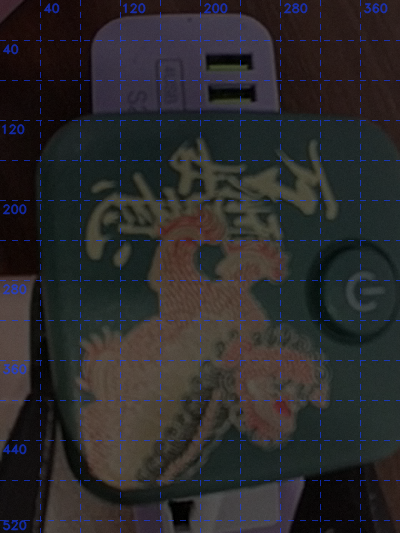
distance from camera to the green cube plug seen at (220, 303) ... 7cm
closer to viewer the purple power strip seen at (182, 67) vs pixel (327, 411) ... pixel (327, 411)
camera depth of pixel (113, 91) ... 13cm
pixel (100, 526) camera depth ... 16cm
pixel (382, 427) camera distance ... 7cm
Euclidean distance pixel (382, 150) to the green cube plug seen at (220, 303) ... 3cm
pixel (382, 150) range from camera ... 7cm
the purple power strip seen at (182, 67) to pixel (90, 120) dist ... 8cm
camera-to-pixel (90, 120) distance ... 7cm
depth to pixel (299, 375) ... 7cm
